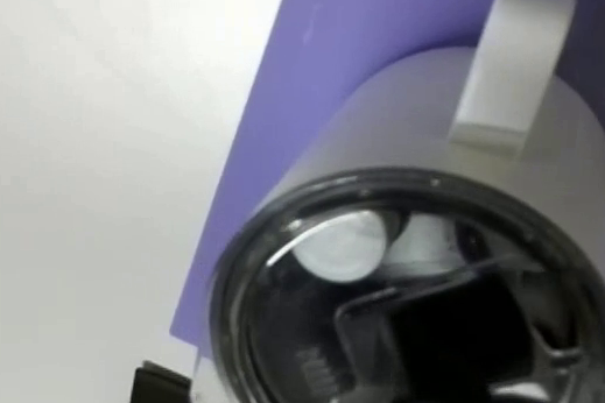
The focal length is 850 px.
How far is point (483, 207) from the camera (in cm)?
15.6
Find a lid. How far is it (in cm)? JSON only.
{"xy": [405, 288], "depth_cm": 17.6}
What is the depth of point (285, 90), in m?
0.26
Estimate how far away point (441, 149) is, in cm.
16.4
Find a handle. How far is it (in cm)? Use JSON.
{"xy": [523, 35], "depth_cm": 15.8}
